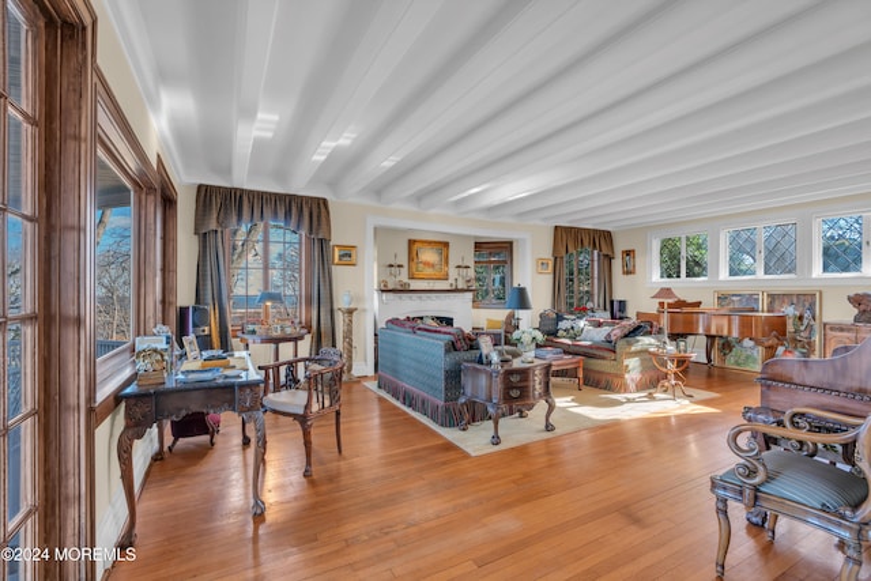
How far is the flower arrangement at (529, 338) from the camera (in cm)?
405.1
